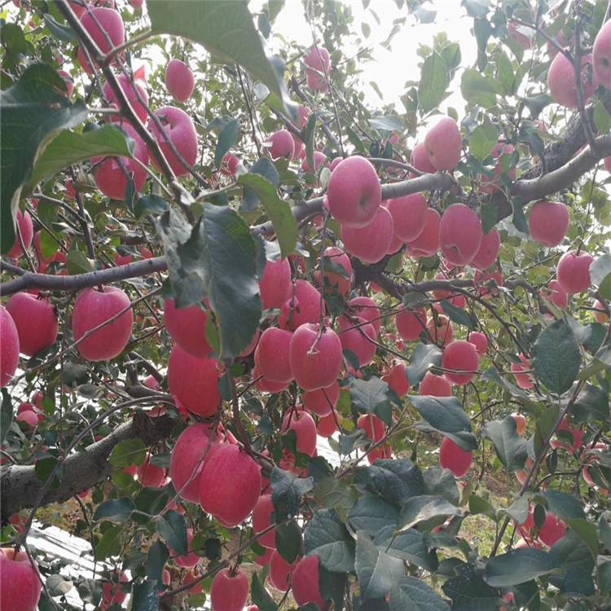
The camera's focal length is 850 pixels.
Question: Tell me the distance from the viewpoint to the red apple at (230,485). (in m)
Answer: approximately 0.823 metres

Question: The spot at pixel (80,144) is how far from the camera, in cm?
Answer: approximately 54.9 centimetres

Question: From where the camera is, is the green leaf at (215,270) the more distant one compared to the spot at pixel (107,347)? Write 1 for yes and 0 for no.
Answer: 0

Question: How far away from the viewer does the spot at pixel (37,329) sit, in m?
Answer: approximately 0.911 metres

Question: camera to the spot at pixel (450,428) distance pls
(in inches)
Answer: approximately 30.3 inches

